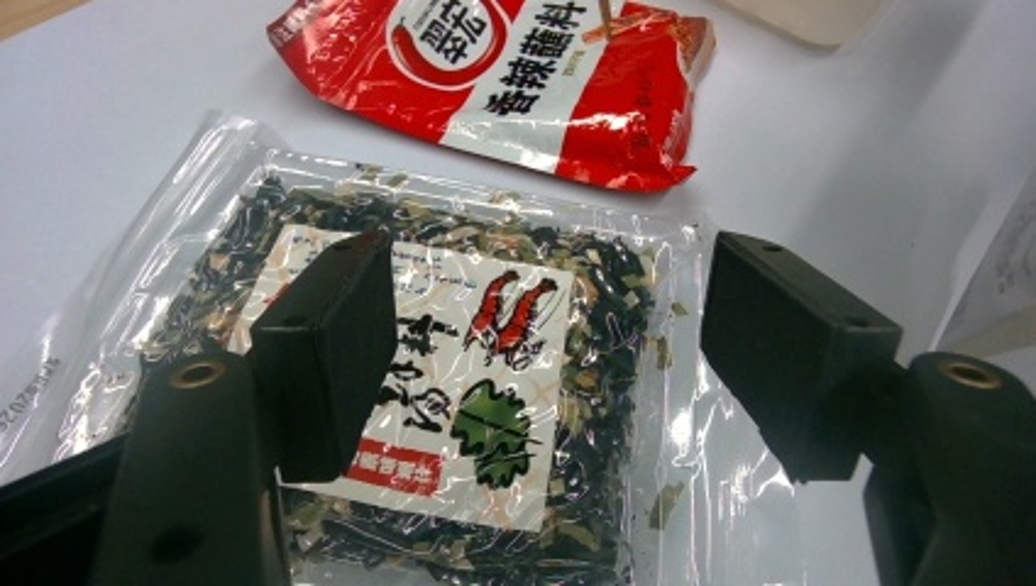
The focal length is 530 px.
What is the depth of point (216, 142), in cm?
24.1
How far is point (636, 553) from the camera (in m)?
0.167
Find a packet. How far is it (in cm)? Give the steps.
Pixel: (502, 79)
Opposite edges: (272, 39), (690, 106)
Size in pixels = √((690 - 272)² + (106 - 39)²) = 423 px
True size ≈ 20.4 cm
Depth = focal length · true size / size in pixels = 530 · 20.4 / 423 = 25.6 cm
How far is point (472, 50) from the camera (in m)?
0.293
